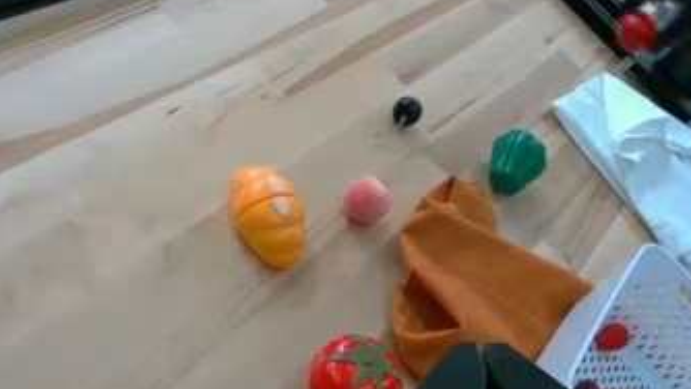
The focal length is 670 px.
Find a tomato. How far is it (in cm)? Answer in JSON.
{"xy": [354, 375], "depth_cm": 37.6}
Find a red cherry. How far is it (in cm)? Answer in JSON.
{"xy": [617, 338], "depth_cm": 53.7}
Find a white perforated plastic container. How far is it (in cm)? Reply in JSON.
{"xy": [689, 367], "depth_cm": 54.1}
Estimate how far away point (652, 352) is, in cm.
55.0
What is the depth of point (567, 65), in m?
0.751
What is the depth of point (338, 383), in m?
0.374
